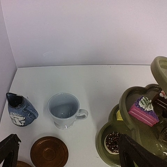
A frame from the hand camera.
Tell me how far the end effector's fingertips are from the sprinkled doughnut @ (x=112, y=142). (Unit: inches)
10.3 in away.
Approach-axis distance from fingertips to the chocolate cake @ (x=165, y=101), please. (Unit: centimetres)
Around 12.6 cm to go.
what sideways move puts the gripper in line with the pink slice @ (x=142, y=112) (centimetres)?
15.1 cm to the right, approximately.
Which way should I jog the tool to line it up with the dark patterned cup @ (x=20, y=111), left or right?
Left, judging by the image.
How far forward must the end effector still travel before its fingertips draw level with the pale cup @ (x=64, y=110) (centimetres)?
Approximately 22.7 cm.
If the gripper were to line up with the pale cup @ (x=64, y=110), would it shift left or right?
left
